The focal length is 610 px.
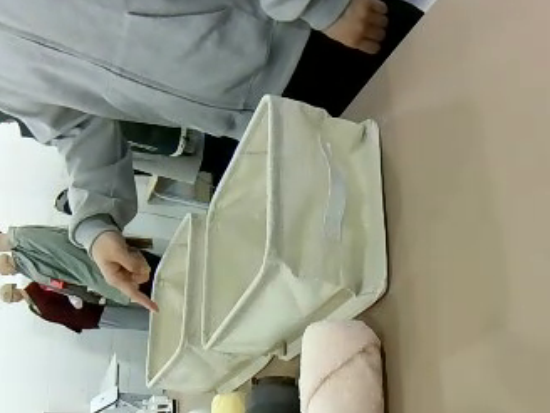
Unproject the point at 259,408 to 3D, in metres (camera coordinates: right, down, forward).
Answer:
(-0.020, 0.234, 0.679)

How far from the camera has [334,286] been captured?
573mm

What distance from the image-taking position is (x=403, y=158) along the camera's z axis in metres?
0.620

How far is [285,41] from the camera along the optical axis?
2.900ft

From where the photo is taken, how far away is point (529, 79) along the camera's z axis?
45.4cm

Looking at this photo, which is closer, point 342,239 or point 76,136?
point 342,239

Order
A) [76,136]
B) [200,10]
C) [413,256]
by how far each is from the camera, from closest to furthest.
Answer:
[413,256], [200,10], [76,136]

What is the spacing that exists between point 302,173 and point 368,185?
78mm

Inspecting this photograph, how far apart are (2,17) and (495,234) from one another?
0.700m

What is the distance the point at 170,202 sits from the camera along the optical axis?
13.275 ft

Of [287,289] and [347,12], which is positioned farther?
[347,12]

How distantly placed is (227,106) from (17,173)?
17.045ft

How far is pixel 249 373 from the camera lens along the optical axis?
35.40 inches

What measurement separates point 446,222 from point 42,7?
0.598 metres

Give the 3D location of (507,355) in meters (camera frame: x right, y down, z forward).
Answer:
(0.171, 0.107, 0.414)

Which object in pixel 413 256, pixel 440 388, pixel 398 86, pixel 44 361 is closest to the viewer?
pixel 440 388

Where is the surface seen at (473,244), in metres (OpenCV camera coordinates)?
(0.163, 0.029, 0.481)

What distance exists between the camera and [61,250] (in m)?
2.717

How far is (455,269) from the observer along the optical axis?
49.5cm

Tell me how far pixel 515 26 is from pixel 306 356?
35.9 centimetres

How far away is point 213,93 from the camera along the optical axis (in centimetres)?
89.4

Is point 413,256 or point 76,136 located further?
point 76,136

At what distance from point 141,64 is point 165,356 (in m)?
0.486
